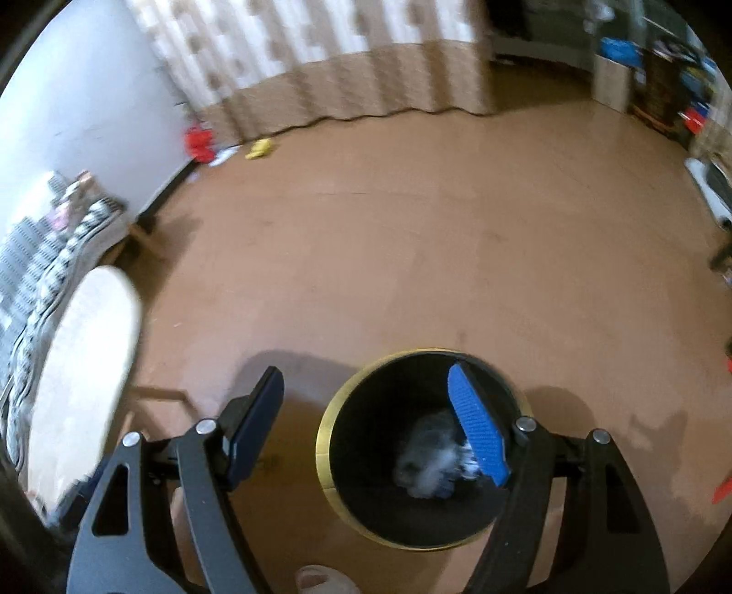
Input: Going by depth from the camera, is the curtain at (x=343, y=69) the nearer one relative to the bin at (x=330, y=439)?
[A] Yes [B] No
Output: B
Input: Estimate how far from the lens the trash at (x=426, y=466) is.
[A] 39 centimetres [B] 64 centimetres
Output: A
Input: Estimate the distance from the camera to the floor at (x=389, y=256).
[A] 73 centimetres [B] 137 centimetres
Output: A
